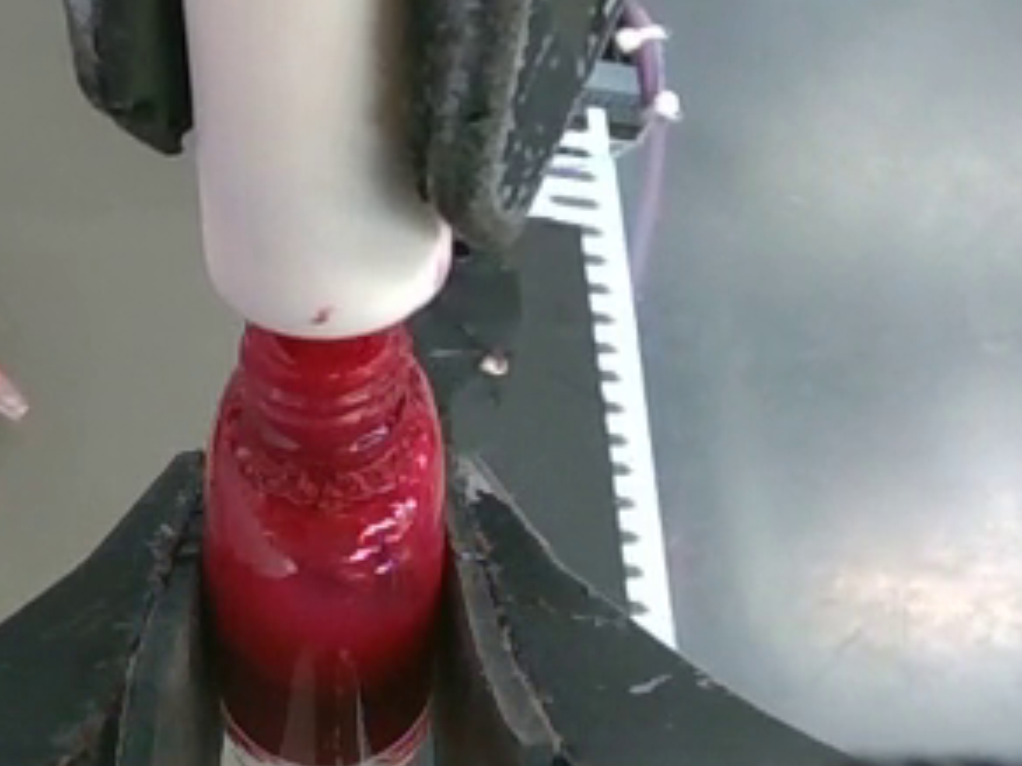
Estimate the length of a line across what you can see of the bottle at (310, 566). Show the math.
True span ≈ 1.9 cm
Opposite edges: (204, 566), (442, 566)
Apparent span = 442 - 204 = 238 px
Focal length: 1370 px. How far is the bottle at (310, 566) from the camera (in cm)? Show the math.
Distance from the camera = focal length · true span / apparent span = 1370 · 1.9 / 238 = 10.9 cm
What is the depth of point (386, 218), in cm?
8.1
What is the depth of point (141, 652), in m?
0.09
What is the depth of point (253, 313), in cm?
8.7
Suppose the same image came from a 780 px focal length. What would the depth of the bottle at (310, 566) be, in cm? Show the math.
Distance from the camera = focal length · true span / apparent span = 780 · 1.9 / 238 = 6.2 cm
